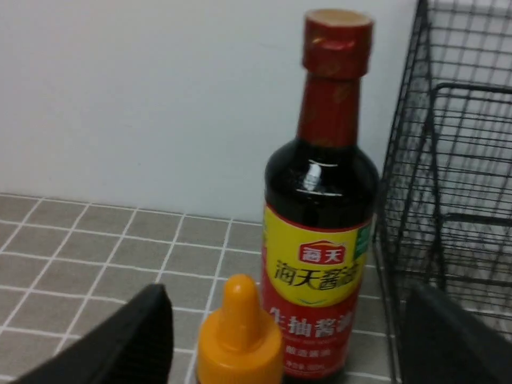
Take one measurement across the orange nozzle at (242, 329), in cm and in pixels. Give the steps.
Real size ≈ 2.9 cm
Edge pixels: (200, 329), (279, 329)
Size in the image = 279 - 200 = 79 px
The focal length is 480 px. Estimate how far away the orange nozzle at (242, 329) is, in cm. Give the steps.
Depth = focal length × real size / size in the image = 480 × 2.9 / 79 = 17.6 cm
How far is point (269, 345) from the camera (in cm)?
17.5
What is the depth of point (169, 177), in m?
0.486
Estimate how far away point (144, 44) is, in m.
0.407
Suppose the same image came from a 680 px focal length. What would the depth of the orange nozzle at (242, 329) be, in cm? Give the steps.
Depth = focal length × real size / size in the image = 680 × 2.9 / 79 = 25.0 cm
